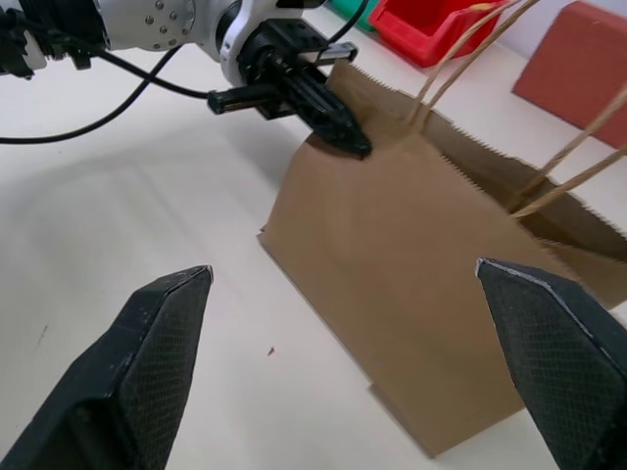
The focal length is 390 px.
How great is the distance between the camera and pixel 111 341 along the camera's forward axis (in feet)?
0.211

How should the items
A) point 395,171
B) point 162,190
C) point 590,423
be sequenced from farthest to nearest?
point 162,190 > point 395,171 > point 590,423

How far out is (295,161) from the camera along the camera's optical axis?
0.281 metres

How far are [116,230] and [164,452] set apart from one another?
27.6 centimetres

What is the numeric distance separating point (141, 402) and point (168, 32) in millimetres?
280

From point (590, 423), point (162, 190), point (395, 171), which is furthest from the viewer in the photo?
point (162, 190)

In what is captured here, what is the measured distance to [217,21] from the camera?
272 mm

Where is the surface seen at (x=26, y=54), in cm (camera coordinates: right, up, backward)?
(-17.7, 11.4, -24.0)

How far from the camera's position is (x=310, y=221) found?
28.0 cm

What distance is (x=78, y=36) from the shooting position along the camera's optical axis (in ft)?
0.806

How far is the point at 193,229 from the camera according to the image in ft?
1.072

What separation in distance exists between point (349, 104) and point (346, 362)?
17.9 cm

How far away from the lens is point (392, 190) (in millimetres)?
228

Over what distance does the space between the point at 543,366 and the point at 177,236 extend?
0.291 m

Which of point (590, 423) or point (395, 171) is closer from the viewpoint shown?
point (590, 423)

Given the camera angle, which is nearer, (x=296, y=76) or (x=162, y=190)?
(x=296, y=76)

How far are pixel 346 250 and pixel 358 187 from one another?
4.3cm

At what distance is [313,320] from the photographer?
0.965ft

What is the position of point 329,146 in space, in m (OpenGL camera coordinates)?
(0.014, 0.058, -0.256)

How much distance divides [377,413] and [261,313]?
10.8cm

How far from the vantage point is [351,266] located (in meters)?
0.257

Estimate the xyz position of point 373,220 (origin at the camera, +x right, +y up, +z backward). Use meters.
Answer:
(0.040, 0.009, -0.238)

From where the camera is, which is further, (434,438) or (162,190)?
(162,190)
